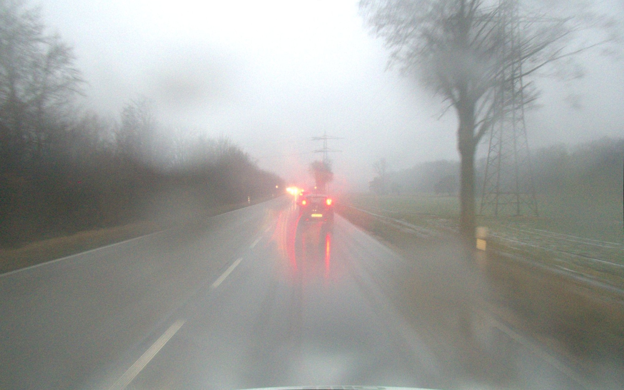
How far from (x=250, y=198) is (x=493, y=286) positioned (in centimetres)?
5211

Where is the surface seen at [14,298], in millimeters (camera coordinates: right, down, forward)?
(-4210, 1419, 7292)

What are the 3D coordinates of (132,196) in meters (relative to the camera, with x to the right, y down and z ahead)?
(-10.68, 0.25, 30.41)

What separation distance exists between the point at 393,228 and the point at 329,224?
2.91m

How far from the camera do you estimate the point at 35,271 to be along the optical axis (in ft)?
33.3

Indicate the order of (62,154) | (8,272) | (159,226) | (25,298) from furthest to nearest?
1. (62,154)
2. (159,226)
3. (8,272)
4. (25,298)

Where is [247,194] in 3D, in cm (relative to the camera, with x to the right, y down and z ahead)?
(-797, 28, 5987)

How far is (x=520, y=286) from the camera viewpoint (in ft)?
28.0

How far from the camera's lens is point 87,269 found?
34.1ft

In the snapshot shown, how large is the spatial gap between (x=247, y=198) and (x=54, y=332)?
2140 inches

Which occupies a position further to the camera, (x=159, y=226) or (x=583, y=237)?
(x=583, y=237)

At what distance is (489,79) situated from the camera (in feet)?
55.3

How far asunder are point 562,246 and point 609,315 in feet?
81.6

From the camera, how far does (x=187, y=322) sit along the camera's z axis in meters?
6.15

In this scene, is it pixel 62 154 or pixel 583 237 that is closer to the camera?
pixel 62 154

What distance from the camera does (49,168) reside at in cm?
2339

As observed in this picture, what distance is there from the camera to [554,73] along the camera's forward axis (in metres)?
17.9

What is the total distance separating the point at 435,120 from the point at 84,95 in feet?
66.0

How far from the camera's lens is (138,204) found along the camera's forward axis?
3063cm

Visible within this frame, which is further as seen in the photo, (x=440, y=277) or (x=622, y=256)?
(x=622, y=256)

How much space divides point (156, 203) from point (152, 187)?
71.6 inches

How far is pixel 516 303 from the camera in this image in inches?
298

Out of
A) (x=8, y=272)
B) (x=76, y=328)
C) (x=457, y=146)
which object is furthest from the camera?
(x=457, y=146)
